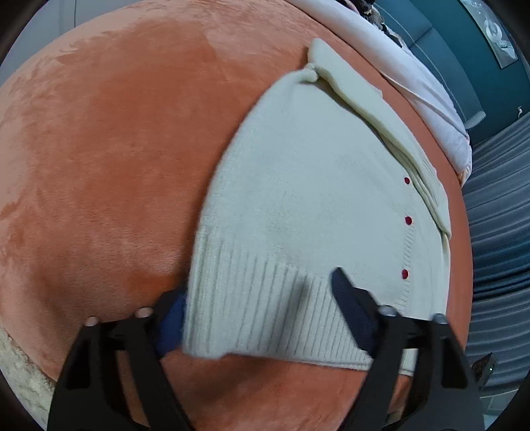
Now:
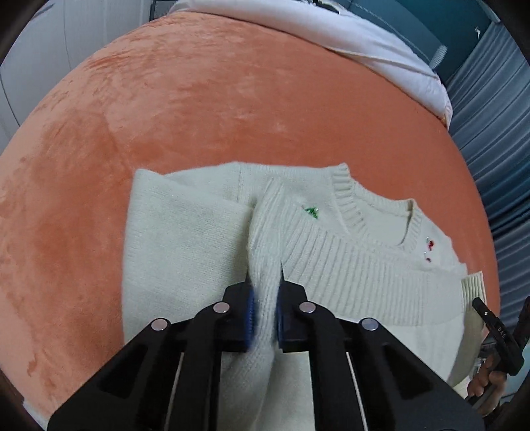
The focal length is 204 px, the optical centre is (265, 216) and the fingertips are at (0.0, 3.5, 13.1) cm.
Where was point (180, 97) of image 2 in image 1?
[271, 52]
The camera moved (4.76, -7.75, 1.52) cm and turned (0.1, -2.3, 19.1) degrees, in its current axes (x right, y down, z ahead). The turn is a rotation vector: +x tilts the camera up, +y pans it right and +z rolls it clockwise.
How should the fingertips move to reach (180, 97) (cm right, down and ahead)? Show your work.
In image 1: (271, 52)
Lens distortion: too large to triangulate
Depth by eye ~ 21.0 cm
Right of the camera ~ -10.6 cm
Down from the camera ~ -15.0 cm
From the fingertips = (right, down, depth) - fingertips = (-10.6, -15.0, 21.0) - (0.0, 3.5, 13.1) = (-10.6, -18.5, 7.9) cm
Is that point where the fingertips would close? no
